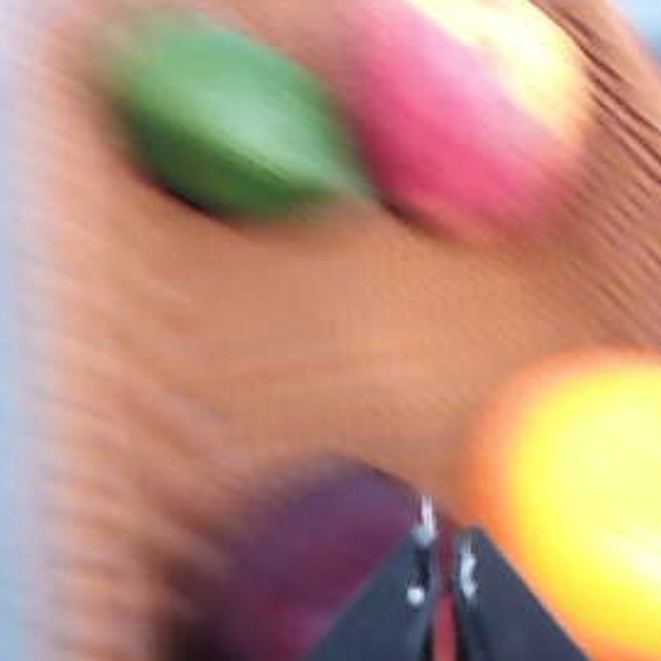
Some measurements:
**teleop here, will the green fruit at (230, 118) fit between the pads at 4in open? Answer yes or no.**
yes

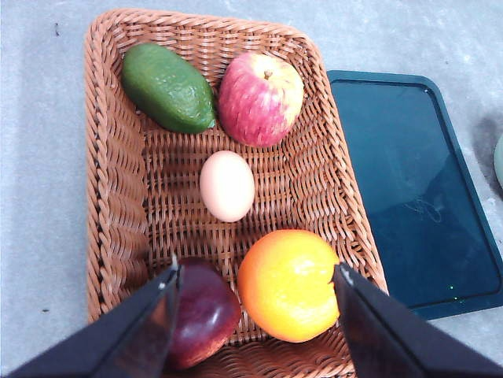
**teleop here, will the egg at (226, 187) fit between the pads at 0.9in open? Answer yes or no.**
no

